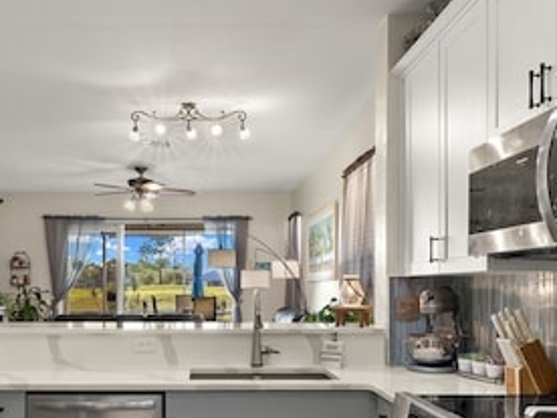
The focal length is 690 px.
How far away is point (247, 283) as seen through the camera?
4.03 metres

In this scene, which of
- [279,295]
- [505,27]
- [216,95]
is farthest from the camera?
[279,295]

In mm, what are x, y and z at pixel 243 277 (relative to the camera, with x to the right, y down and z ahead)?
(-223, 423, 4154)

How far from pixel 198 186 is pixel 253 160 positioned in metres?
2.06

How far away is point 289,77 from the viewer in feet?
14.8

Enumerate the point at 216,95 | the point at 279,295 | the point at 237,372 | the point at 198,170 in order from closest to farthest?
the point at 237,372, the point at 216,95, the point at 198,170, the point at 279,295

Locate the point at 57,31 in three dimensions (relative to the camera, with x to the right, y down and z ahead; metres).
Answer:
(-1.17, -0.93, 3.62)

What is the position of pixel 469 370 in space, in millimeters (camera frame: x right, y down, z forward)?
(833, 720, 3069)

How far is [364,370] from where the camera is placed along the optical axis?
131 inches

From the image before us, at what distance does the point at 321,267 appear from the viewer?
290 inches

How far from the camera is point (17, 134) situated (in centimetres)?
596

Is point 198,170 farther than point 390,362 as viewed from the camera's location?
Yes

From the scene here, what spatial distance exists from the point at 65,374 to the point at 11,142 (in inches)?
148

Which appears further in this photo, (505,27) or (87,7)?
(87,7)

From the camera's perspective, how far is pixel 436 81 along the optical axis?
3.02m

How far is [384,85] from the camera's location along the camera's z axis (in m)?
3.57

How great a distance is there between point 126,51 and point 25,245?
650 centimetres

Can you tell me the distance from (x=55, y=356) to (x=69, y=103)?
230 cm

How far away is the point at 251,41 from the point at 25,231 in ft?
22.6

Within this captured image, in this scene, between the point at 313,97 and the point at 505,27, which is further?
the point at 313,97

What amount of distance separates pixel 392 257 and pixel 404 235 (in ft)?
0.40

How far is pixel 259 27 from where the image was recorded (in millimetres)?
3653

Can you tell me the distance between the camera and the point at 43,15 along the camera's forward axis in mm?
3408
